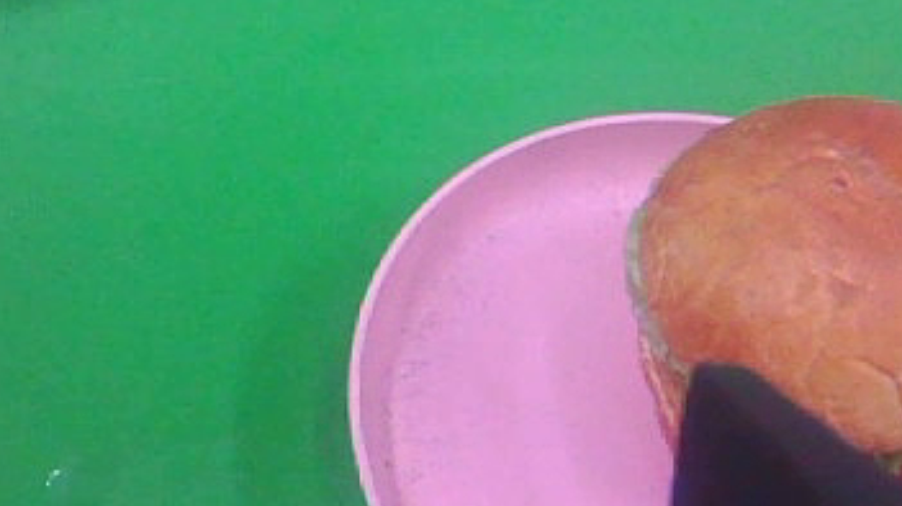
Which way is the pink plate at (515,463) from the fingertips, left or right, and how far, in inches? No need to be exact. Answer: 2 inches to the right
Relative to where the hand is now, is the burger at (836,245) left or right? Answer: Right
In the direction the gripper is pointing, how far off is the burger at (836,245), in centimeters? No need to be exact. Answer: 17 centimeters
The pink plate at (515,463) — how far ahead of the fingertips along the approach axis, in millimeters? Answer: 203 millimeters
